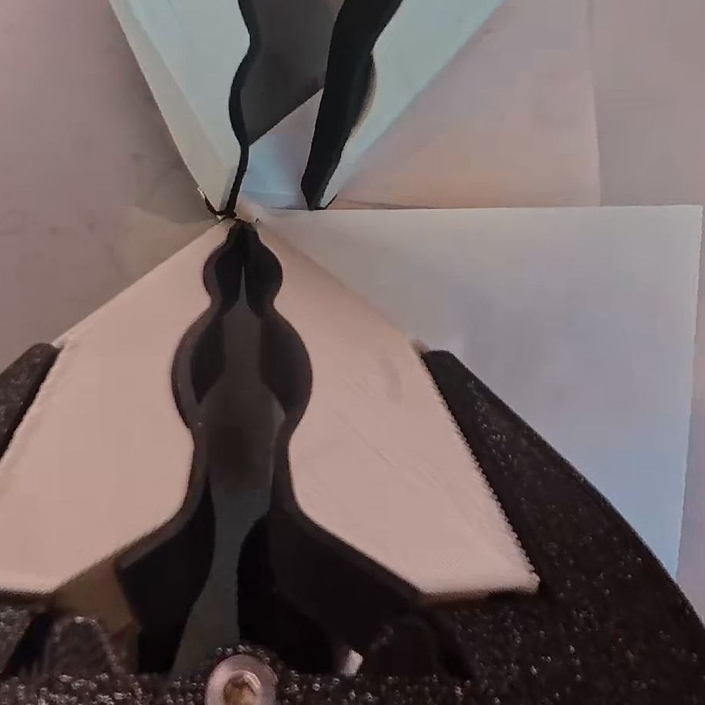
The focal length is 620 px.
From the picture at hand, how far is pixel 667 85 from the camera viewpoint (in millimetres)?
205

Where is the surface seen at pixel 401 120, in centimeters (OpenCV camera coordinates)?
(1.1, -6.4, 16.9)

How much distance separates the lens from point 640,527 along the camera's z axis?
187mm

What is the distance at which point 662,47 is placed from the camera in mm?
205

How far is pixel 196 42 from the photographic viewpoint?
99 millimetres

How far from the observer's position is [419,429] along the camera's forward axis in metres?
0.09

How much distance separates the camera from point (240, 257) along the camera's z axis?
128 mm

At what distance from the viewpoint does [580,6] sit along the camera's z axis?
0.20m

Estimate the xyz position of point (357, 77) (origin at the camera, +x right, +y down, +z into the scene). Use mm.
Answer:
(0, -53, 115)

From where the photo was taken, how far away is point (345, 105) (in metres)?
0.12

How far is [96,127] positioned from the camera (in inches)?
5.38

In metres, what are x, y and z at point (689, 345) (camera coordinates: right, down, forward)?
(0.092, -0.004, 0.196)
